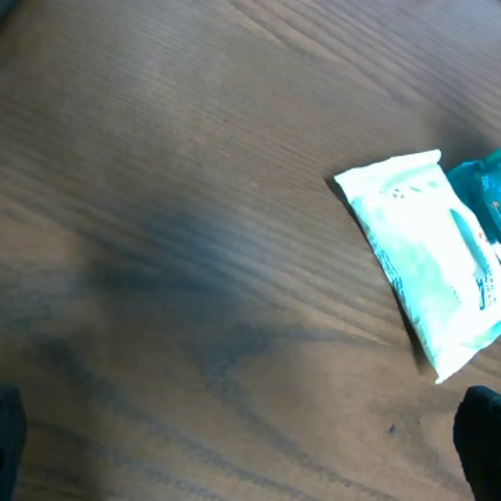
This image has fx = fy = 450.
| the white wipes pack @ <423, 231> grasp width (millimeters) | 56 |
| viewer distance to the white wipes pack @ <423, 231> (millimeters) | 241 |
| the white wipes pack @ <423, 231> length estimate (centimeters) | 12 |
